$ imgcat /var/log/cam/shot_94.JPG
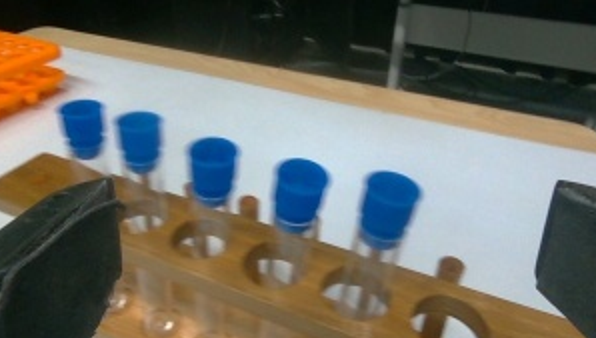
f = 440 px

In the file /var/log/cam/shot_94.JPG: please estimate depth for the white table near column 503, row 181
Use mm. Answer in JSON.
{"value_mm": 339}

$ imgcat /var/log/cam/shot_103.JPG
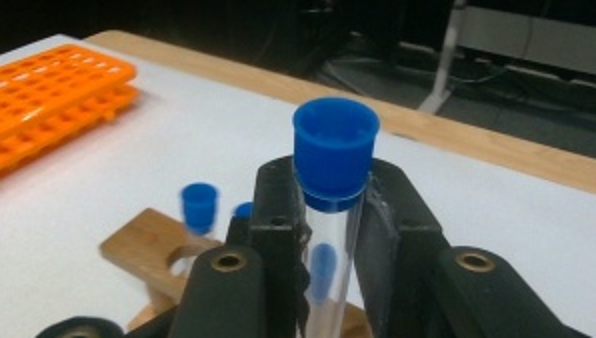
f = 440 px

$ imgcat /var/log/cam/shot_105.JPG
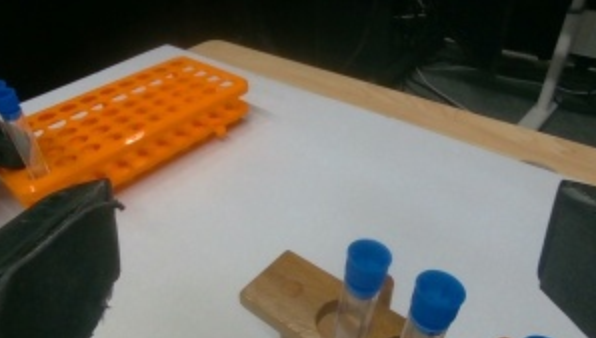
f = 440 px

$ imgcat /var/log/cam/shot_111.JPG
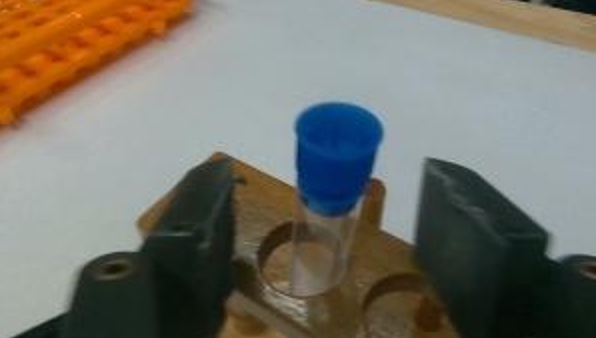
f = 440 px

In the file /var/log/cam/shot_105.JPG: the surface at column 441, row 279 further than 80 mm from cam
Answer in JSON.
{"value": true}

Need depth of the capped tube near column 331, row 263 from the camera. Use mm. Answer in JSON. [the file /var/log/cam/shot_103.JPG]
{"value_mm": 84}

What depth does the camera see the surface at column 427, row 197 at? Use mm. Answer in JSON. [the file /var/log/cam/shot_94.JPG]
{"value_mm": 321}

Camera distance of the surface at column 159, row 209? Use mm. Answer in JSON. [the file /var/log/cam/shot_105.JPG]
{"value_mm": 374}

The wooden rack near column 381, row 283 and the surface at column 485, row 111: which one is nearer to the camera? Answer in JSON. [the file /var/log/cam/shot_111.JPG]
{"value": "wooden rack near column 381, row 283"}

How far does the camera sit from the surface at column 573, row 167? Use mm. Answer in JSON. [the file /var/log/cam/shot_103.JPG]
{"value_mm": 454}

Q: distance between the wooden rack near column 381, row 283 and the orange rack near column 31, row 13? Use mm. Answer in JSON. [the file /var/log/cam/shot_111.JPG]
{"value_mm": 330}

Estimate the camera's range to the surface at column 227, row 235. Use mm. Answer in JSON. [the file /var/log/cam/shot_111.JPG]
{"value_mm": 86}

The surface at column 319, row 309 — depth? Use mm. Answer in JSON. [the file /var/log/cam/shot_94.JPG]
{"value_mm": 138}

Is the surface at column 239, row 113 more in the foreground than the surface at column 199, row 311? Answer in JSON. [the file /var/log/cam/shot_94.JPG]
{"value": false}

